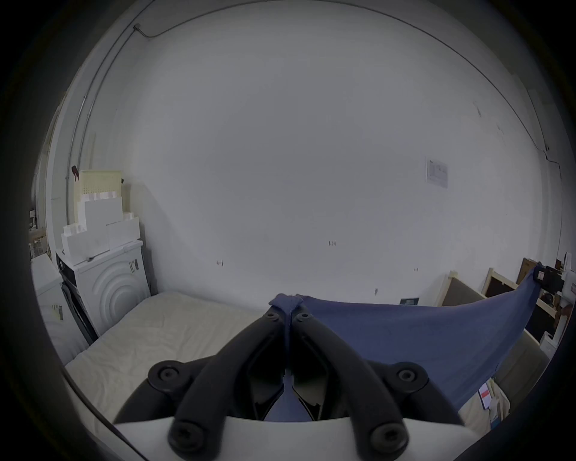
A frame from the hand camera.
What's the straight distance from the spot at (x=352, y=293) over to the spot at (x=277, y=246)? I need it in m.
0.539 m

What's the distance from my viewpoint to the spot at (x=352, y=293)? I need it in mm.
940 mm

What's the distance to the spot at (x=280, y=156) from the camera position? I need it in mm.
833 mm

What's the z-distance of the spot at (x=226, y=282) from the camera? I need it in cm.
99.7 cm

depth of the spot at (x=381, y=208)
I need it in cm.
83.9 cm

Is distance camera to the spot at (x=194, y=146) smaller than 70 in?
yes

